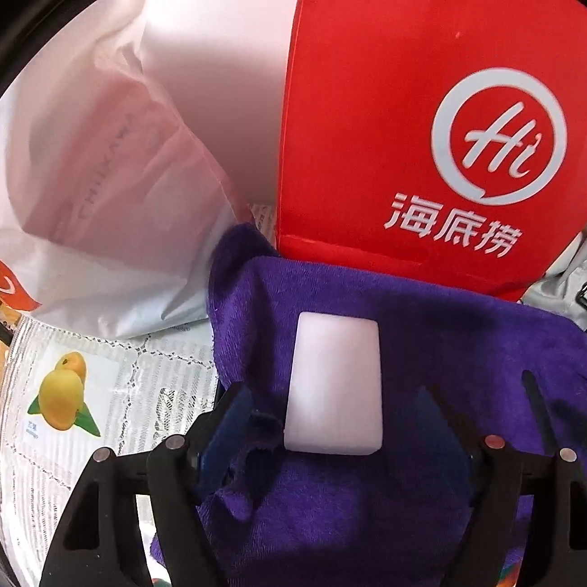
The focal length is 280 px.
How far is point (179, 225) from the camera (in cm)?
12.7
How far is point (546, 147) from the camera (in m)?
0.098
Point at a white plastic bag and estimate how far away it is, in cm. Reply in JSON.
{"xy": [107, 208], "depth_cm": 7.9}
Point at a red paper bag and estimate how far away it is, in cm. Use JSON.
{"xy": [453, 139], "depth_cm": 10.9}
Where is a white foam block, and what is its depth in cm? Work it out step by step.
Position in the image: (335, 386)
Edges: (290, 380), (380, 390)
Size in pixels = sqrt((380 - 290)^2 + (390 - 380)^2) = 91 px
Physical size: about 4.9 cm
Depth = focal length * physical size / size in pixels = 280 * 4.9 / 91 = 15.1 cm
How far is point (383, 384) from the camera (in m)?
0.184
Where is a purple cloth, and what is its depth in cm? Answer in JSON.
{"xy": [380, 518], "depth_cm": 13.6}
